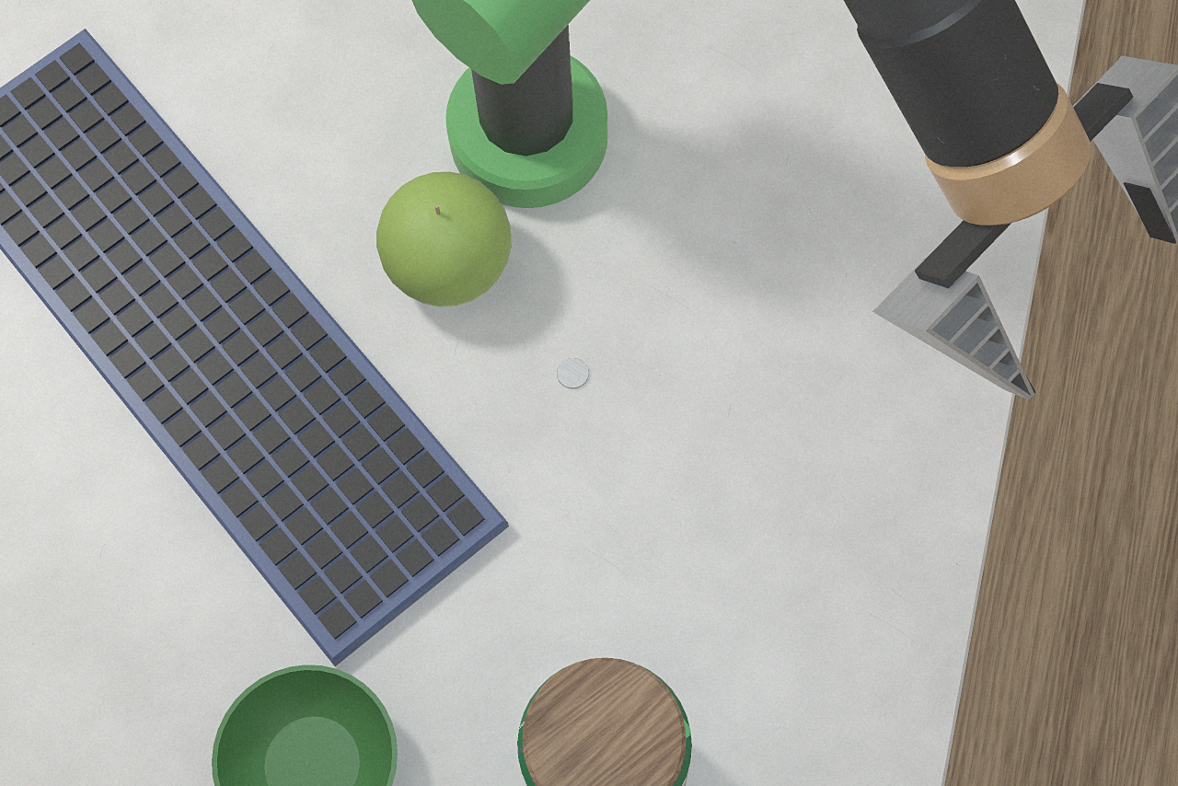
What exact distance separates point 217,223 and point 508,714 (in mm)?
354

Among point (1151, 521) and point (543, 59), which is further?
point (1151, 521)

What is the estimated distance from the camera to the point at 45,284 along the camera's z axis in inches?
46.24

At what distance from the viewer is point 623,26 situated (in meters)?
1.243

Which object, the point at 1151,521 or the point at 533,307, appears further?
the point at 1151,521

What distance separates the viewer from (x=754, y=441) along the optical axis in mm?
1147

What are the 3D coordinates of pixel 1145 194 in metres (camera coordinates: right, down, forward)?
(0.257, -0.092, 0.880)

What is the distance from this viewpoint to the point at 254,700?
107.8 centimetres

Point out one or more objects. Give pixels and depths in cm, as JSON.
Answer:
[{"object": "keyboard", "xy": [226, 354], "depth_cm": 115.7}]

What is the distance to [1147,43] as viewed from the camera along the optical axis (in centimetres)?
214.3

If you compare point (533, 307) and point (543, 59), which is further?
point (533, 307)

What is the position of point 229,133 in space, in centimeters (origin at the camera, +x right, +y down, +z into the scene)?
(-23.0, -16.6, 122.2)

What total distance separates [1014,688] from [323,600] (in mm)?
1005

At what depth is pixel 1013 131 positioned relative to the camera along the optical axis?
31.28 inches

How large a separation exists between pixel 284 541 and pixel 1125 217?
4.115ft

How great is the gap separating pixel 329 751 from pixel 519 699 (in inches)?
4.39

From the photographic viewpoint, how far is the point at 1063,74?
122.5 cm

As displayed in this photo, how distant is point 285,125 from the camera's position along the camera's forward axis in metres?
1.223
